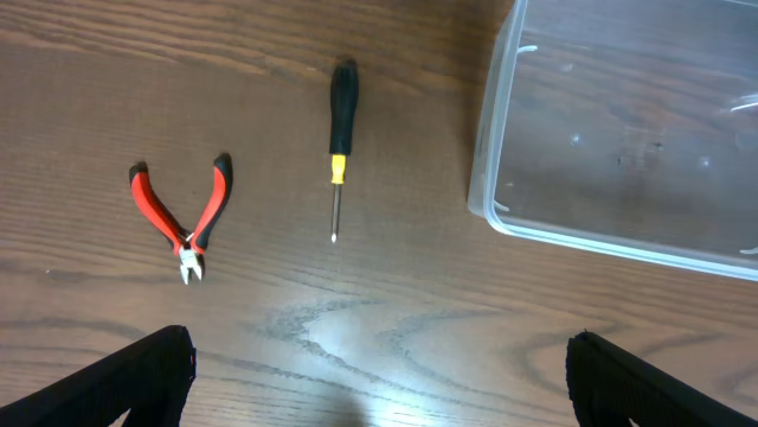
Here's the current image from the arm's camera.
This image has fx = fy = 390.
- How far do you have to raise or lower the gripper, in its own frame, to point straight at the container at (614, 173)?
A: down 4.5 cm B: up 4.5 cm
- A
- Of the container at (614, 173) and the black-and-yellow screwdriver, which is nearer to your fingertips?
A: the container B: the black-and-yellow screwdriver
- B
